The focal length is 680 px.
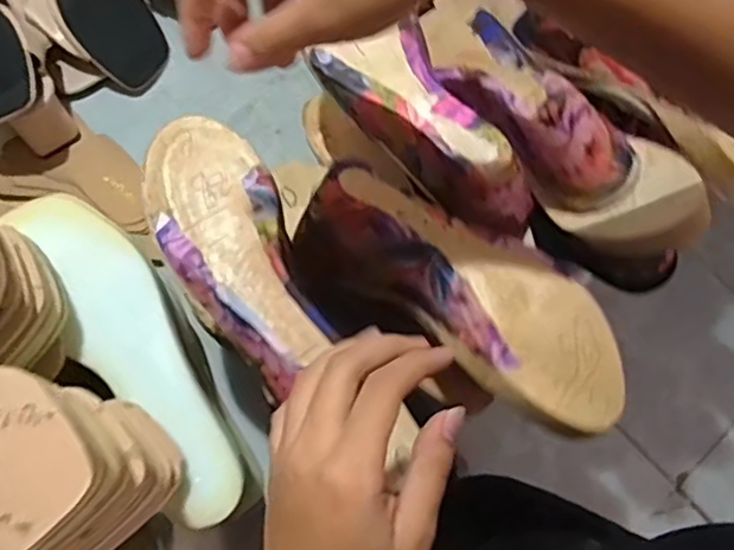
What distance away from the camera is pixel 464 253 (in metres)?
0.404

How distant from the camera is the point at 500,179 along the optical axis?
0.415m

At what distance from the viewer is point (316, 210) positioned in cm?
43.8

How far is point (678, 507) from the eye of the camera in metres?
1.317

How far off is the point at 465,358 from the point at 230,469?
16.0 cm

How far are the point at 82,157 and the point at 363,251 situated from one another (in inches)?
14.36

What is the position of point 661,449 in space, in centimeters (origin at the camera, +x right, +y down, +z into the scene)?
(59.8, 35.5, 136.7)

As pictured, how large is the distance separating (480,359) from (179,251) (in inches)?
7.24

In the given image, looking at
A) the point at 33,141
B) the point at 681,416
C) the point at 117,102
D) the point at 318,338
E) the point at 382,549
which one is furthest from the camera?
the point at 681,416

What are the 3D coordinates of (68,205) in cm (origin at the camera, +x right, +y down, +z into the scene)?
(-20.1, -4.7, 46.1)

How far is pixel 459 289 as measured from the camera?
393 millimetres

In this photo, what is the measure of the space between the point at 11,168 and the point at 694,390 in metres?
1.325

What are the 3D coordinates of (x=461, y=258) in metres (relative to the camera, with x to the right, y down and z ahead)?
(0.057, -0.010, 0.403)

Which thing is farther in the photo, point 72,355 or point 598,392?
point 72,355

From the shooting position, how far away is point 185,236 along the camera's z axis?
0.399 m

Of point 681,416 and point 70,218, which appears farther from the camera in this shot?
point 681,416

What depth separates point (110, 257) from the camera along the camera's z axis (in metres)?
0.449

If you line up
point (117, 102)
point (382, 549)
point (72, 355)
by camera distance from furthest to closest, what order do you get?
point (117, 102)
point (72, 355)
point (382, 549)

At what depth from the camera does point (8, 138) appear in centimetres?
65.8

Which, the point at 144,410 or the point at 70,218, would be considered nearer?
the point at 144,410

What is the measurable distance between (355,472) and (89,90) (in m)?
0.565

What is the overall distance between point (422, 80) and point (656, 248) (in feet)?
0.637

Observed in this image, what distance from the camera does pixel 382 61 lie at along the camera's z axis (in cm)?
44.3
